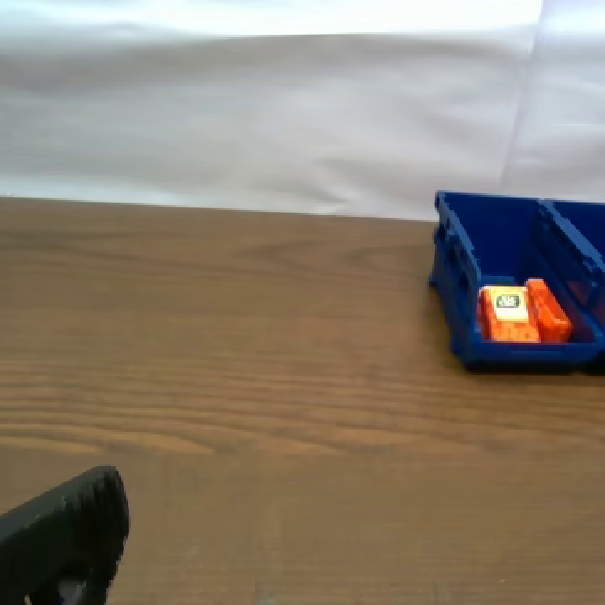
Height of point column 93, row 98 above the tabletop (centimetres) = 11
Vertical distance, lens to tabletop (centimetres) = 25
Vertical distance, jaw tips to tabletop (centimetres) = 17
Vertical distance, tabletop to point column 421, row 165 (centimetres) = 6
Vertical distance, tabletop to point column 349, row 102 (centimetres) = 12
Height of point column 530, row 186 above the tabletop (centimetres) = 5
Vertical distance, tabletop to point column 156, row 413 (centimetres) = 0
